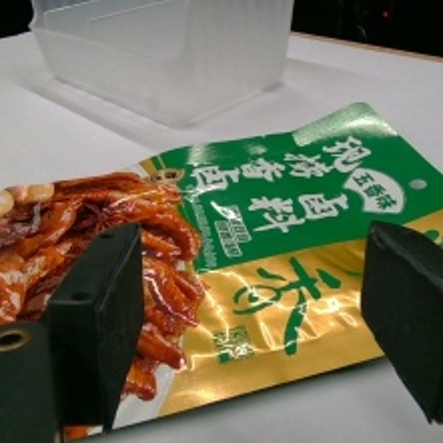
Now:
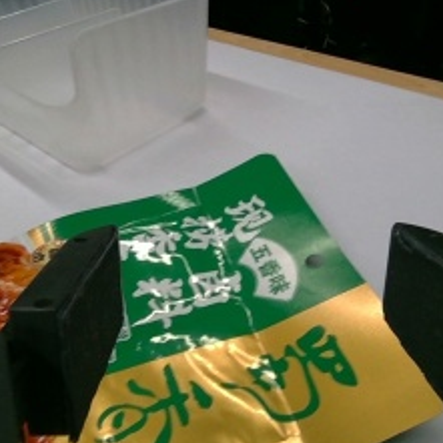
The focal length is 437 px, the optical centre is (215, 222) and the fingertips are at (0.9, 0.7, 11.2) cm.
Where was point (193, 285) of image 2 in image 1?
[303, 203]
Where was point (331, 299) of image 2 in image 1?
[441, 210]
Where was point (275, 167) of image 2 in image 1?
[370, 113]
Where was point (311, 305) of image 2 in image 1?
[422, 215]
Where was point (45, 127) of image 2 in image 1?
[145, 83]
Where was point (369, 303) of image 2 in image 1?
out of view
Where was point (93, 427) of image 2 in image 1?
[230, 302]
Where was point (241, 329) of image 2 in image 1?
[356, 234]
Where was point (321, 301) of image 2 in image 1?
[432, 212]
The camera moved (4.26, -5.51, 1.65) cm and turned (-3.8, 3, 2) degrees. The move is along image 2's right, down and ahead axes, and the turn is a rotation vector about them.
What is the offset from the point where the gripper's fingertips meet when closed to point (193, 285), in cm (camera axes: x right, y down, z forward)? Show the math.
Same point in image 1: (303, 203)
Lens distortion: small
Without the rotation = (303, 203) rotated by (3.8, -3, -2) degrees = (279, 171)
Parallax in y = 171 - 285 = -114 px
Pixels from centre = 171 - 222 = -51 px
Depth = (focal length * move down - pixels from centre * move ahead) / parallax = (437 * (-5.51) - (-51) * 1.65) / (-114) = (-2407.87 - (-84.15)) / (-114) = -2323.72 / (-114) = 20.4 cm
Right of the camera = (x - centre x) * depth / focal length = (193 - 215) * 20.4 / 437 = -1.0 cm
Down from the camera = (y - centre y) * depth / focal length = (285 - 222) * 20.4 / 437 = 2.9 cm
Offset = (right, down, depth) - fingertips = (-1.0, 2.9, 20.4) - (0.9, 0.7, 11.2) = (-1.9, 2.2, 9.2) cm
Between the fingers? no
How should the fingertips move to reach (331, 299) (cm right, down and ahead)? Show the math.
Same point in image 1: (441, 210)
Lens distortion: small
Without the rotation = (441, 210) rotated by (3.8, -3, -2) degrees = (413, 174)
Parallax in y = 174 - 299 = -125 px
Pixels from centre = 174 - 222 = -48 px
Depth = (focal length * move down - pixels from centre * move ahead) / parallax = (437 * (-5.51) - (-48) * 1.65) / (-125) = (-2407.87 - (-79.2)) / (-125) = -2328.67 / (-125) = 18.6 cm
Right of the camera = (x - centre x) * depth / focal length = (331 - 215) * 18.6 / 437 = 4.9 cm
Down from the camera = (y - centre y) * depth / focal length = (299 - 222) * 18.6 / 437 = 3.3 cm
Offset = (right, down, depth) - fingertips = (4.9, 3.3, 18.6) - (0.9, 0.7, 11.2) = (4.0, 2.6, 7.4) cm
Between the fingers? no
